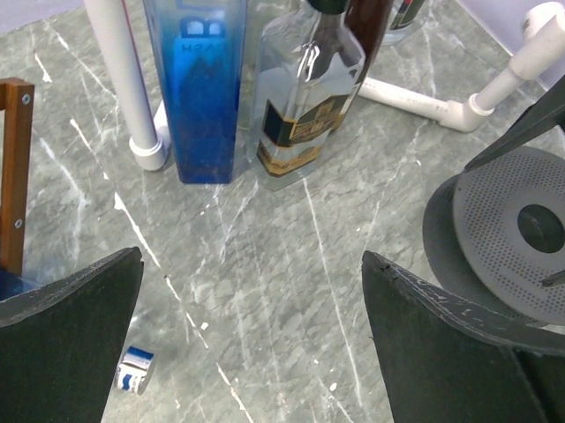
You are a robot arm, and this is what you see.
(1) Of the point at <280, 74> and the point at <202, 38>, which lies nearer to the camera?
Solution: The point at <202, 38>, I think.
(2) Which one is less deep in the scene, the point at <184, 104> or the point at <455, 189>?
Solution: It's the point at <184, 104>.
(3) Guess how far the point at <17, 179> is from the lens. Give it in centimeters.
Solution: Looks like 29.0 centimeters.
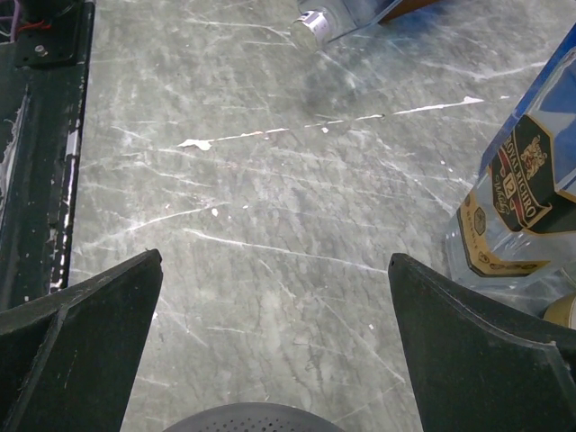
(4) Of the point at <147, 391> and the point at <4, 211>, which lies nearer to the camera?
Solution: The point at <147, 391>, I think.
(5) Which one is less deep in the scene, the point at <133, 275> or the point at <347, 107>?
Solution: It's the point at <133, 275>.
(6) Guess how far the point at <393, 137> is from the lens. Give it in centimeters.
Solution: Looks like 40.0 centimeters.
